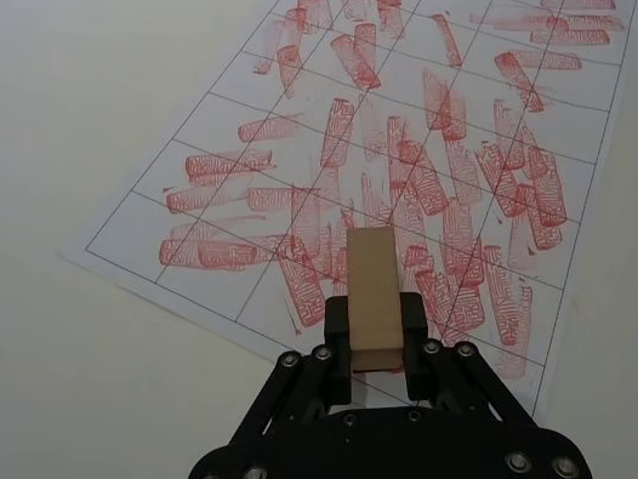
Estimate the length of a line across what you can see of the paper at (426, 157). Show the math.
Actual size ~ 20.5 cm
Endpoints: (195, 101), (588, 197)
Size in the image = sqrt((588 - 195)**2 + (197 - 101)**2) = 405 px
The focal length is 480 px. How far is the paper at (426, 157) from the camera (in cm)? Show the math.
Depth = focal length * actual size / size in the image = 480 * 20.5 / 405 = 24.3 cm
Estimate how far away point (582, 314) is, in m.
0.20
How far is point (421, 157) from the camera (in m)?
0.23
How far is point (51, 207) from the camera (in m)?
0.23
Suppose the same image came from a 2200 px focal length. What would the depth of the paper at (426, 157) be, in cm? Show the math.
Depth = focal length * actual size / size in the image = 2200 * 20.5 / 405 = 111.4 cm
